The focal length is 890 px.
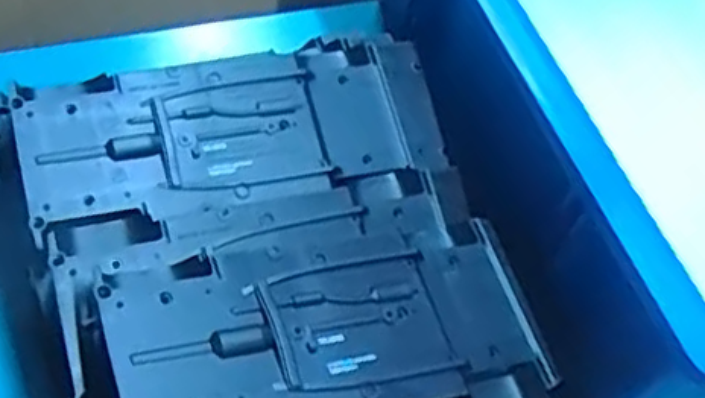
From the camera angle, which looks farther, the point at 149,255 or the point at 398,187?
the point at 398,187

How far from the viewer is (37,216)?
33.7 cm

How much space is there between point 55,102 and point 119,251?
0.235 ft

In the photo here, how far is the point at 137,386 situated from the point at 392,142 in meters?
0.177

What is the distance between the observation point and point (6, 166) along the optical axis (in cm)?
39.7

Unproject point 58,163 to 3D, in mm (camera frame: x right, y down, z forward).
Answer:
(-118, -14, 346)

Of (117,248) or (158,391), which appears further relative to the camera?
(117,248)

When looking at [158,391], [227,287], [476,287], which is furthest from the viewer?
[476,287]

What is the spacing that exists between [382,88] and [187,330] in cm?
16.7

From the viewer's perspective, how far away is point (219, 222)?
35.2 cm

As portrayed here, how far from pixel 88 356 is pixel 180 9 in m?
0.297

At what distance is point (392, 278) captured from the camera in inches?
13.95

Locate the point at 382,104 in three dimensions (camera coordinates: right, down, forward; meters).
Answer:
(0.013, -0.044, 0.419)

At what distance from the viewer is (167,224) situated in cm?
34.2

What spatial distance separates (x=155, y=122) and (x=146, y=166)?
0.064 ft

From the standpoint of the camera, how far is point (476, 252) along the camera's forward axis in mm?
386

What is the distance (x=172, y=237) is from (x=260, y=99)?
8.1 centimetres

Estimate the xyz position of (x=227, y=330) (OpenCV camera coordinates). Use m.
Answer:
(-0.044, 0.046, 0.311)

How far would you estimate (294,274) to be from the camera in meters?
0.337

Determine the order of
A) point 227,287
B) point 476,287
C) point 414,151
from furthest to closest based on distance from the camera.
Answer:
point 414,151 > point 476,287 > point 227,287

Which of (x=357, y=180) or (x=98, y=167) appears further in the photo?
(x=357, y=180)

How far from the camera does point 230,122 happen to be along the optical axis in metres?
0.381

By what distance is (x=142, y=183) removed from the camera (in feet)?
1.170
